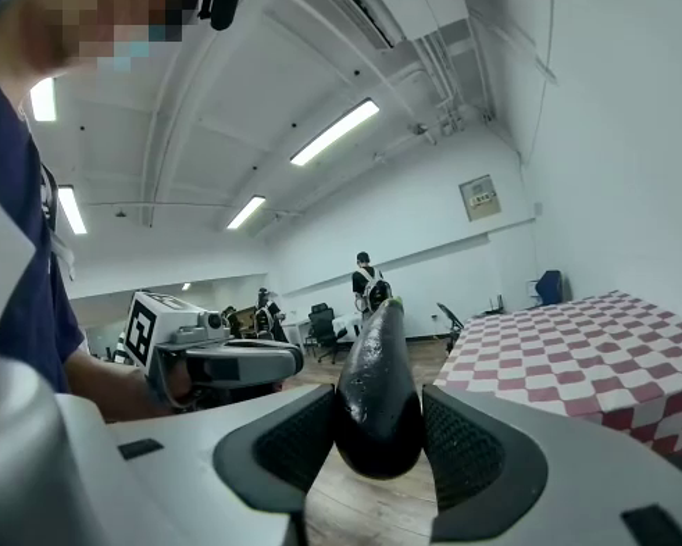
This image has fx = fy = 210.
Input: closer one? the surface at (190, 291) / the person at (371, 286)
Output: The person at (371, 286) is closest.
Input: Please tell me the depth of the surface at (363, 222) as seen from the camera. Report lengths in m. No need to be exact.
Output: The depth is 3.18 meters.
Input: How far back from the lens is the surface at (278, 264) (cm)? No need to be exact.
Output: The surface at (278, 264) sits about 480 centimeters away.
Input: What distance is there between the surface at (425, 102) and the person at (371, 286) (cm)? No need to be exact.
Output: Just about 217 centimeters.
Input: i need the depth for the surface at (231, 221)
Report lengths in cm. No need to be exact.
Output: The camera is 321 centimeters from the surface at (231, 221).
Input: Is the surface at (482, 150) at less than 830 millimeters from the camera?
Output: no
